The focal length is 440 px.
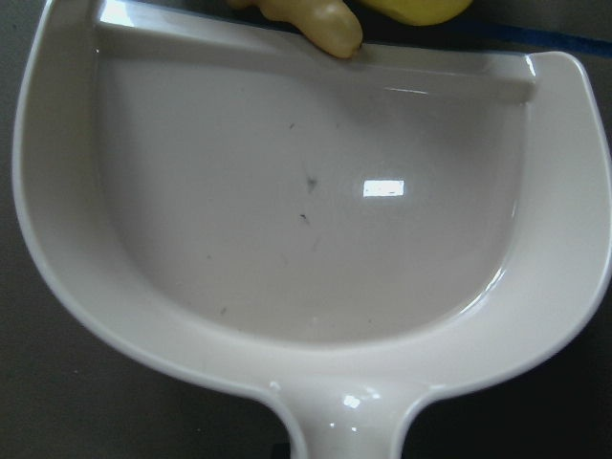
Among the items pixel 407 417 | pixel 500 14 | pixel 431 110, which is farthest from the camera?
pixel 500 14

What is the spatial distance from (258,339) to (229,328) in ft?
0.044

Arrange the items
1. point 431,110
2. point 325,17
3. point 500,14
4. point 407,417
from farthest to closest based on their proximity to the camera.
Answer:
point 500,14
point 431,110
point 325,17
point 407,417

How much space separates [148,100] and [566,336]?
20.6cm

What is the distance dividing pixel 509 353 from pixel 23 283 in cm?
20.8

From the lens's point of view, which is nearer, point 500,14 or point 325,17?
point 325,17

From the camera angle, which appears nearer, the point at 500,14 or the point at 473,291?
the point at 473,291

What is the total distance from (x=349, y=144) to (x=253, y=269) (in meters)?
0.075

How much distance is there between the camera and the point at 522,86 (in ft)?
0.757

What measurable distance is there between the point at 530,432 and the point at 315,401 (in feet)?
0.418

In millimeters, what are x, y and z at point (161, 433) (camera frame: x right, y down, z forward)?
(-63, 87, 192)

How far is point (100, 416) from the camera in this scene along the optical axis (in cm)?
19.0

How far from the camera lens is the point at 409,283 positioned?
0.208 m

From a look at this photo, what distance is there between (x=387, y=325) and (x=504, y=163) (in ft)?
0.340

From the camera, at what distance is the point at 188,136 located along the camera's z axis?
20.5cm

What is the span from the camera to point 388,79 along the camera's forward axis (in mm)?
223

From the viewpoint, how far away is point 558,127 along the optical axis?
0.221 m

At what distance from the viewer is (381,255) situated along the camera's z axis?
20.8 cm

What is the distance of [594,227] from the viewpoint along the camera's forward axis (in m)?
0.193

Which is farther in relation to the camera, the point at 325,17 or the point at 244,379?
the point at 325,17

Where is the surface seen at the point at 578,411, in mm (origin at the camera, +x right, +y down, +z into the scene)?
(134, 88, 218)

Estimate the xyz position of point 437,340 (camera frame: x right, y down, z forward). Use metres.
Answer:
(0.058, 0.048, 0.197)

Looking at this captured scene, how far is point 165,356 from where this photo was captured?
0.158m
